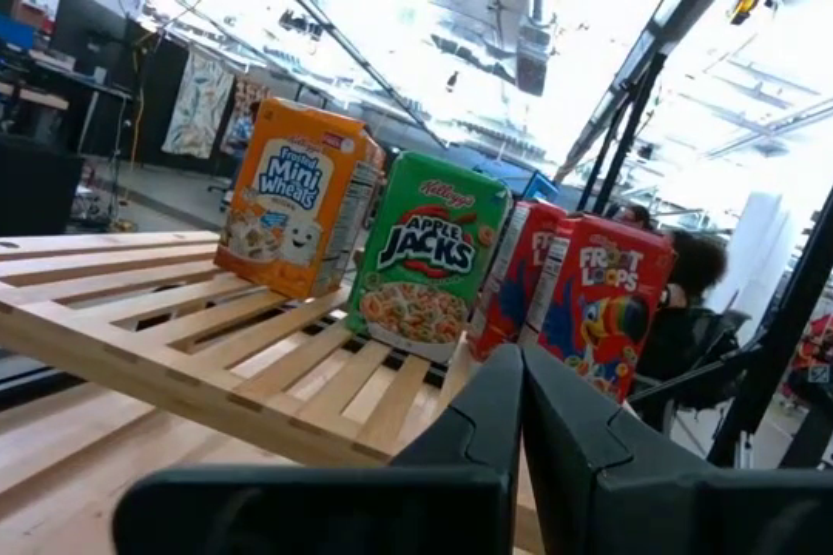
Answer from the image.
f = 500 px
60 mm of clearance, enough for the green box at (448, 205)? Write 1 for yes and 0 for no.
0

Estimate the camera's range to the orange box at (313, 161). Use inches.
13.3 in

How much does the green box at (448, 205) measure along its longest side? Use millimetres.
121 mm

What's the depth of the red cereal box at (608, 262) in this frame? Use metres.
0.329 m

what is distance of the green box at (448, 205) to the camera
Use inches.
12.7 in

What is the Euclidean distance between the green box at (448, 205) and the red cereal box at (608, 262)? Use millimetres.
112 mm

